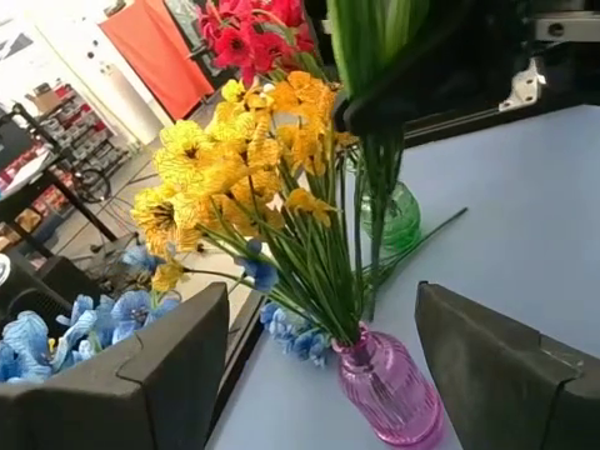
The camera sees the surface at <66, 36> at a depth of 505.8 centimeters.
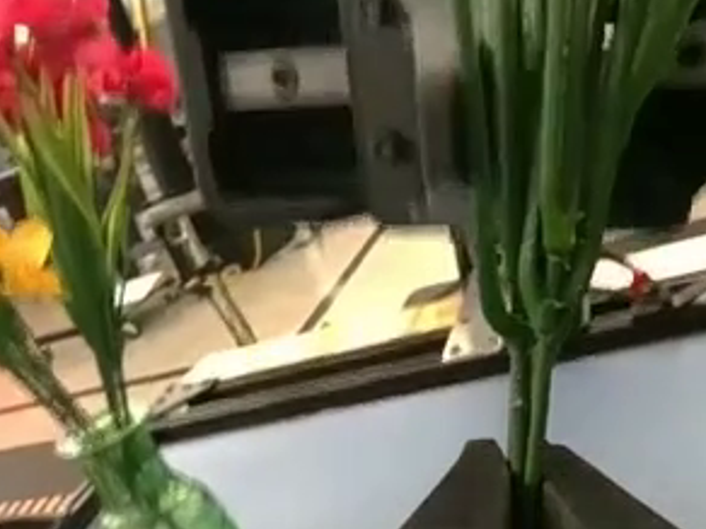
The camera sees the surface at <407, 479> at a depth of 49.6 centimeters.
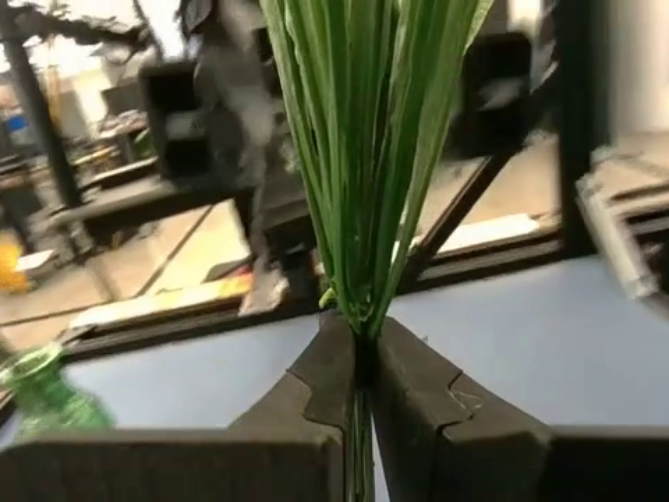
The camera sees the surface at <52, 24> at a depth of 85.2 centimeters.
